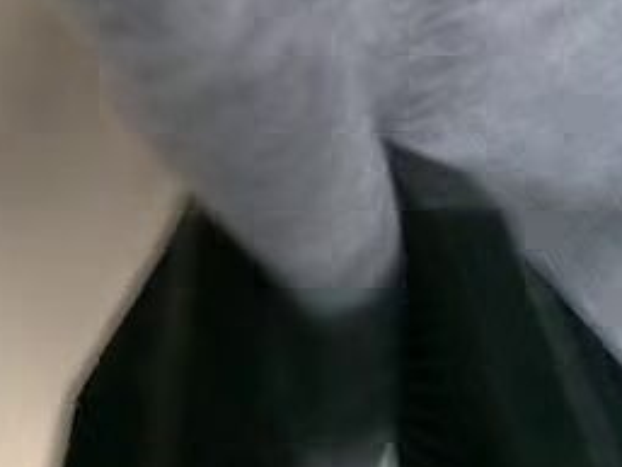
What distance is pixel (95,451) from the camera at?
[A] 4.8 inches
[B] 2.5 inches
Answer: [B]
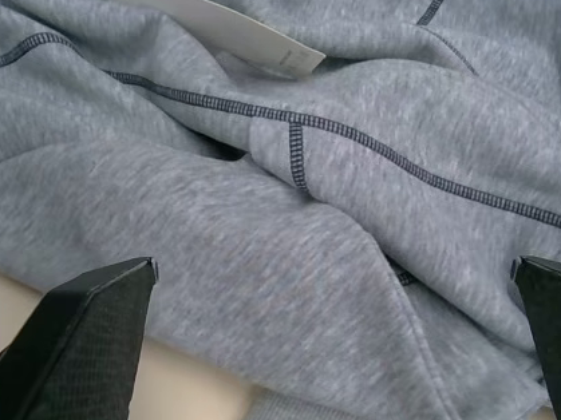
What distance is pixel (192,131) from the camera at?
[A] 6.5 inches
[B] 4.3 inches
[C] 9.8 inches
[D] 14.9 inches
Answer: [C]
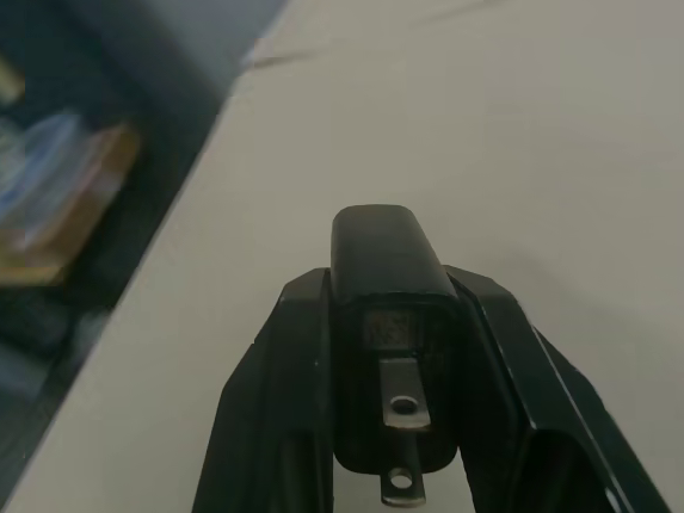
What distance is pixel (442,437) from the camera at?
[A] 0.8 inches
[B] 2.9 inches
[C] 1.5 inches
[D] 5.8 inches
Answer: [B]
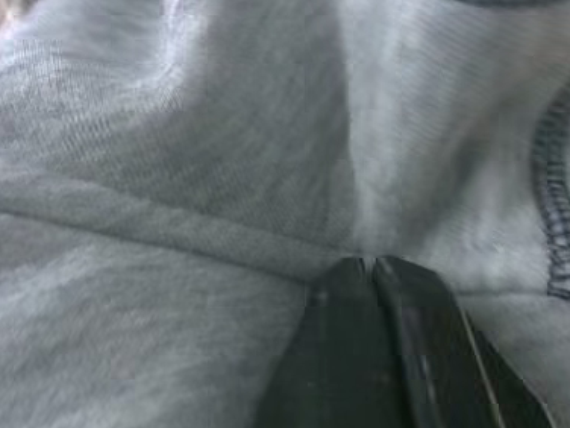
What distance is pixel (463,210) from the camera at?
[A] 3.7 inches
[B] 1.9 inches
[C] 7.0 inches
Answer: [A]
